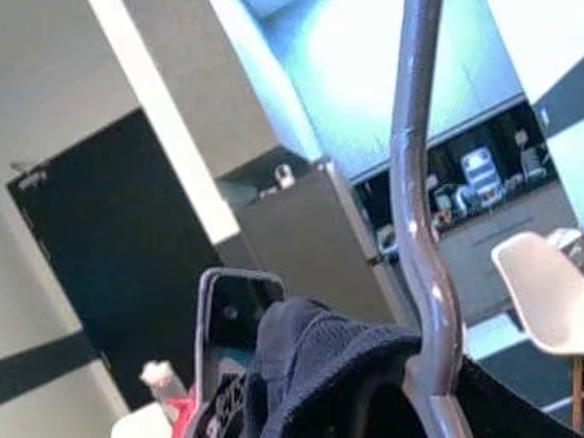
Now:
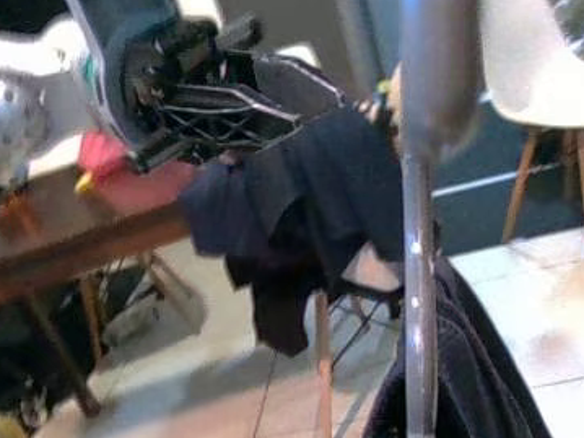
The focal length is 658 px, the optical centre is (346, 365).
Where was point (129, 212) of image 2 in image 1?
out of view
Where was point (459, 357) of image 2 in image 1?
moved
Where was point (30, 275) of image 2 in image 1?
out of view
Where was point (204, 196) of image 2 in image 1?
out of view
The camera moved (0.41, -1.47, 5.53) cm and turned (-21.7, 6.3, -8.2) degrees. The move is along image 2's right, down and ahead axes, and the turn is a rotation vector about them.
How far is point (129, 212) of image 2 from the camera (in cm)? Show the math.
Match in image 1: out of view, so can't triangulate
Depth by eye ≈ 109.1 cm
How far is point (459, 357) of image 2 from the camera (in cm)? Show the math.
Match in image 1: it moved, so can't triangulate
Depth by eye ≈ 12.6 cm
